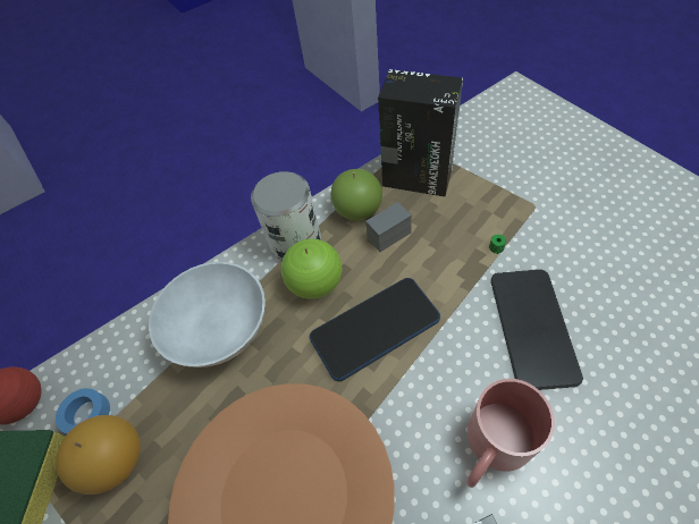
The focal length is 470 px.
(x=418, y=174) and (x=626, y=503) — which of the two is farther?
(x=418, y=174)

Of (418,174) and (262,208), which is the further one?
(418,174)

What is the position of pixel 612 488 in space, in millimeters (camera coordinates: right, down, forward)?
(268, 231, 474)

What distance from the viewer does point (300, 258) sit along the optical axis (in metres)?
0.579

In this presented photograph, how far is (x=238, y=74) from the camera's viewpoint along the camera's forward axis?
226.6cm

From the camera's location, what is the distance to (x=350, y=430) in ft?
1.704

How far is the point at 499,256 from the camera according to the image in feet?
2.091

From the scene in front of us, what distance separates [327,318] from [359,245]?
4.71 inches

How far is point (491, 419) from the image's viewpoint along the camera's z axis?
1.703ft

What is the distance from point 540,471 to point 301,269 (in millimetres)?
344

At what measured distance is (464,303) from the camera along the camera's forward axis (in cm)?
60.4

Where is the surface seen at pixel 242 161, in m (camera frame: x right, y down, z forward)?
(-0.437, -0.412, 1.933)

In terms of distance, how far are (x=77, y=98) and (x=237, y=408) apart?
2.285 m

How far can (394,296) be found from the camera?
0.609 meters

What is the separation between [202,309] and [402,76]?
0.401 metres

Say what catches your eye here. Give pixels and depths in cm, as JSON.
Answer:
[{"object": "bowl", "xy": [207, 314], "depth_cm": 62.5}, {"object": "block", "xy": [388, 227], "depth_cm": 63.0}, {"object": "phone", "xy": [373, 328], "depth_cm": 58.7}, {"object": "box", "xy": [419, 131], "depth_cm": 61.1}]

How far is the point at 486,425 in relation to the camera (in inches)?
20.31
